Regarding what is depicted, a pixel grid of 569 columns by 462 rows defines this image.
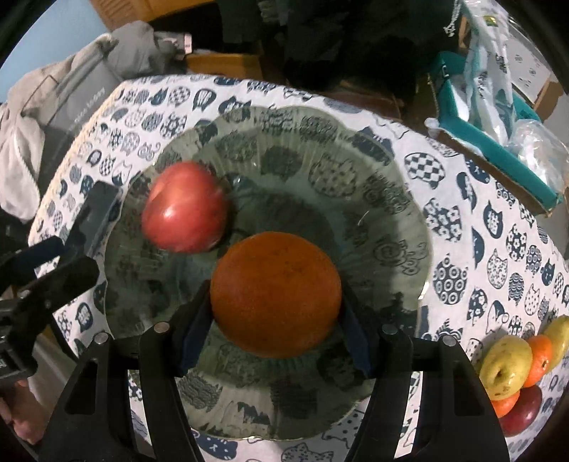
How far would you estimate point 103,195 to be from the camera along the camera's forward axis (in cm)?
23.0

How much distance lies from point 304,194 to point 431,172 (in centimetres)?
11.8

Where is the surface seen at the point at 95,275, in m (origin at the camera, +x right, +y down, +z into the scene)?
(-0.102, 0.026, 0.092)

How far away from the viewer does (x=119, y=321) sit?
0.144m

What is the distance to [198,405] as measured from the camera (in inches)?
5.41

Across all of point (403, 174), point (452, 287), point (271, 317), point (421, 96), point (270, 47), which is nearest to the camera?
point (271, 317)

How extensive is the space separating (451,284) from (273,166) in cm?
18.4

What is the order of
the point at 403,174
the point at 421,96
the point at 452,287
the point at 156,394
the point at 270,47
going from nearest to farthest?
the point at 156,394 < the point at 452,287 < the point at 403,174 < the point at 421,96 < the point at 270,47

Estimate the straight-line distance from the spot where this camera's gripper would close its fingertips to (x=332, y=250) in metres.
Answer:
0.058

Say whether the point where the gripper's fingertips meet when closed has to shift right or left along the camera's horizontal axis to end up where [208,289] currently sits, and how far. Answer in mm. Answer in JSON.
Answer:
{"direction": "left", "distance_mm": 35}

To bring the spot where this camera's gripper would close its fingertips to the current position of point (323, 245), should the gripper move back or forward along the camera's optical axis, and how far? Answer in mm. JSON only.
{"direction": "forward", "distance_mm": 37}

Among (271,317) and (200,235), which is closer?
(271,317)

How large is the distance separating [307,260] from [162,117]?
0.913ft

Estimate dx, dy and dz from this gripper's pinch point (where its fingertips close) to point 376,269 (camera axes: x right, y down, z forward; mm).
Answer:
(72, -8, 16)

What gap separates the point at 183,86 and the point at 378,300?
0.337 m

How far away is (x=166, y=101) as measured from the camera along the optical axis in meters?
0.246

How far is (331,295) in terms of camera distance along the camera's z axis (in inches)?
3.58

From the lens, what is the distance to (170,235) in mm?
143

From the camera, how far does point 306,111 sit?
7.56 inches

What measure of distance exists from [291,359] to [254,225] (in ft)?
0.371

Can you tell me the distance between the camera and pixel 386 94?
0.471 meters

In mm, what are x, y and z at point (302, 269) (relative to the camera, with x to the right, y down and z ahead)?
(12, 17, 91)

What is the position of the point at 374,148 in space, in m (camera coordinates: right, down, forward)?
(0.086, -0.071, 0.167)

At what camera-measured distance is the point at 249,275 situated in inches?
3.59

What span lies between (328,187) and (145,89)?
35.1 centimetres

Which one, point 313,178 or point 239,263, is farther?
point 313,178
